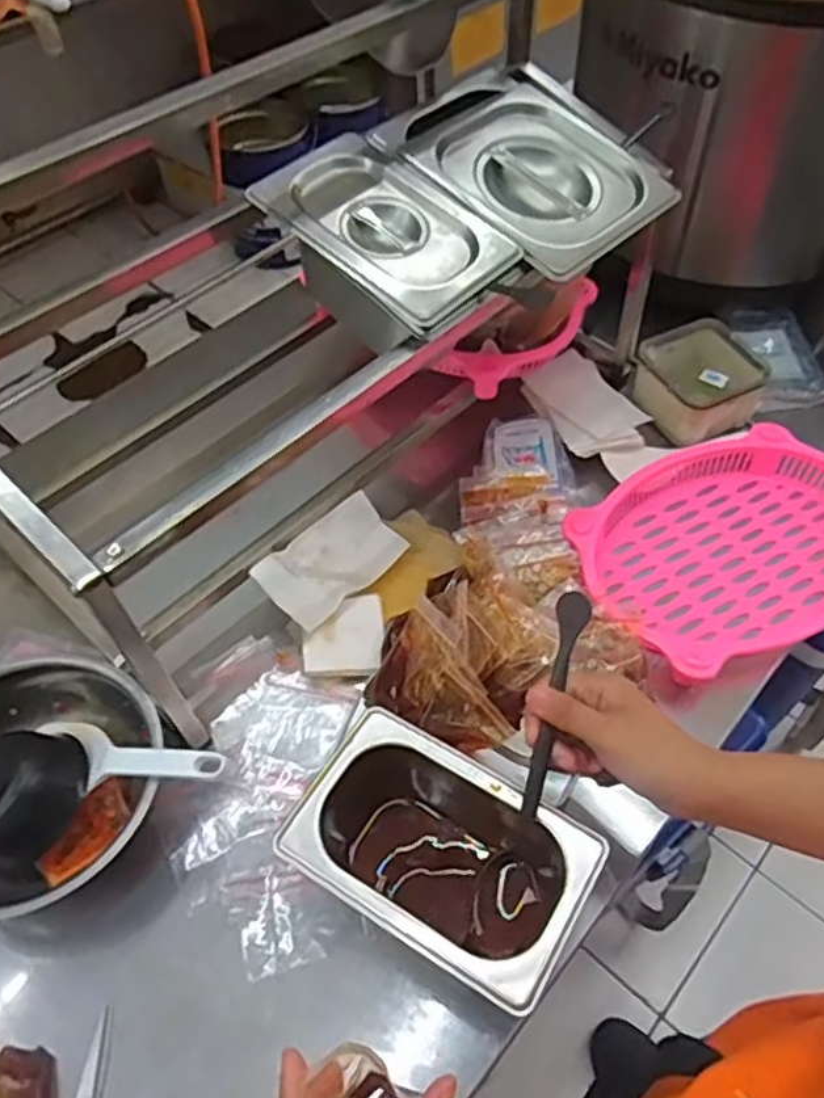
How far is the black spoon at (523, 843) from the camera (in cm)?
49.3
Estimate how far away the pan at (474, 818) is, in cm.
51.4
